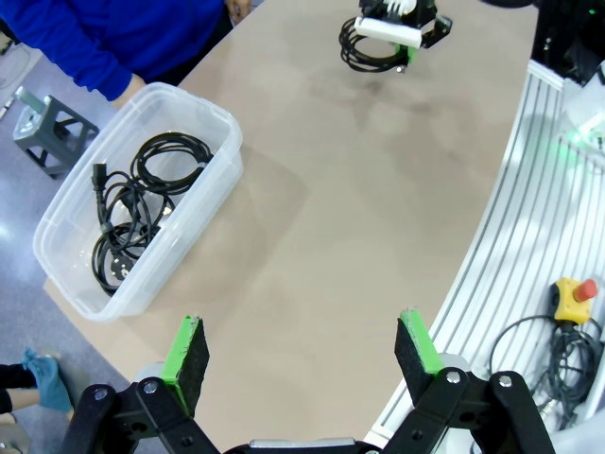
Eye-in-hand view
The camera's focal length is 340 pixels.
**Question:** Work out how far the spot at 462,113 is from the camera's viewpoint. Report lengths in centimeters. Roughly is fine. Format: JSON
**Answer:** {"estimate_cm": 53}

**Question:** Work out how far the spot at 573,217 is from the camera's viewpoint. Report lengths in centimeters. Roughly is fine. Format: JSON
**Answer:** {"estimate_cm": 60}

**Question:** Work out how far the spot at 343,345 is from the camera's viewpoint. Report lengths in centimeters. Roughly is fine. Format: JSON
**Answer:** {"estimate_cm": 44}

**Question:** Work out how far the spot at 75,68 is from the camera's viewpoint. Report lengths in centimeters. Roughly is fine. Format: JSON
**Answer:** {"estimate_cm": 54}

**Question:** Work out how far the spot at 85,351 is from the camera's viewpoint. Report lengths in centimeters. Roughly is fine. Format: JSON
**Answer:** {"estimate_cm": 138}

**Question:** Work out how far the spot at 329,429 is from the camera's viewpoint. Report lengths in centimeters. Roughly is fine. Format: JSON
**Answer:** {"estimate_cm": 41}

